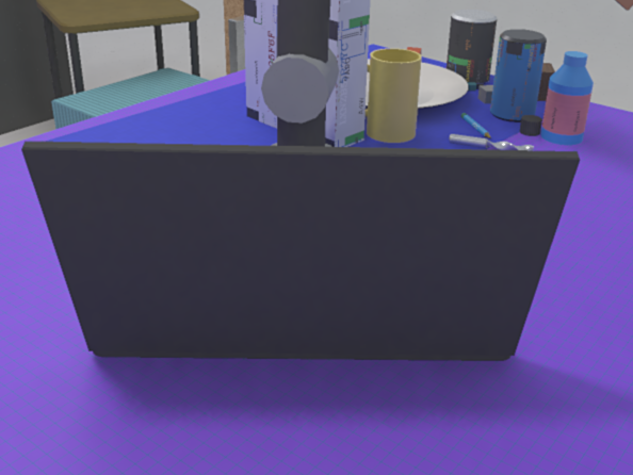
depth at the mug at column 392, row 95: 101.5 cm
the cap at column 531, row 125 z-depth: 106.9 cm
farther one between the can at column 517, row 74 and pixel column 265, row 78: the can at column 517, row 74
the bottle at column 568, row 101 z distance from camera: 102.3 cm
pixel column 313, row 118 depth estimate: 87.3 cm
